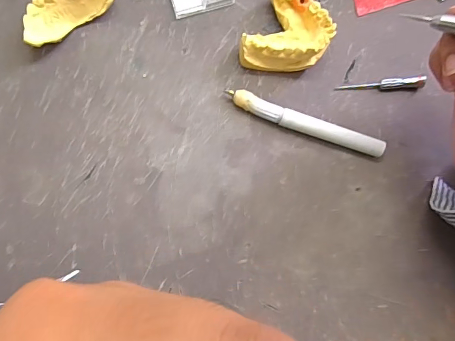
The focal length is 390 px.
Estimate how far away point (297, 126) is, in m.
0.264
